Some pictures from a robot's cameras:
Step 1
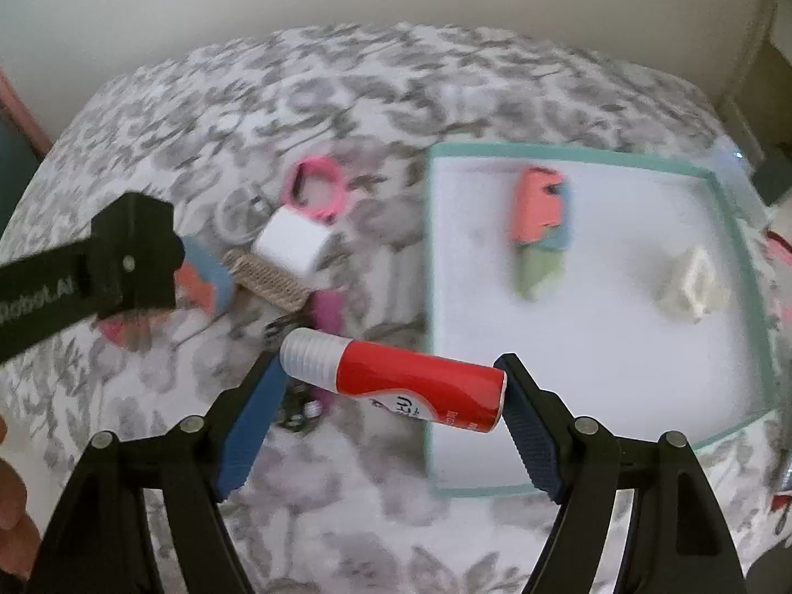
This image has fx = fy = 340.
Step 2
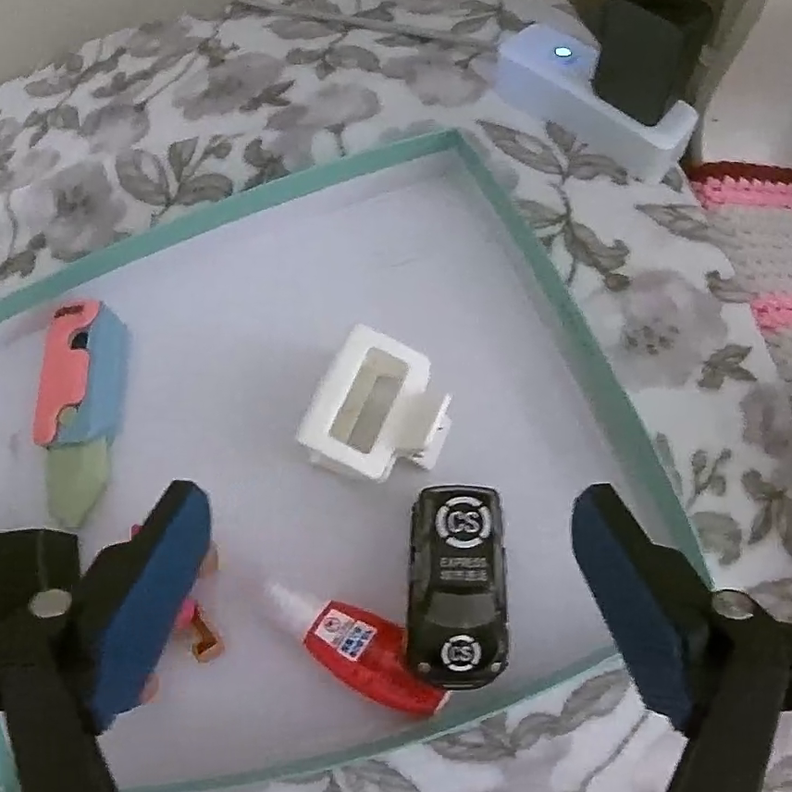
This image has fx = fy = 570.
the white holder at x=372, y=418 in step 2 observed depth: 202 mm.
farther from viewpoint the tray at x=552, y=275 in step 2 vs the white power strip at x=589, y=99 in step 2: The white power strip.
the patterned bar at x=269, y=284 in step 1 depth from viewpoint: 225 mm.
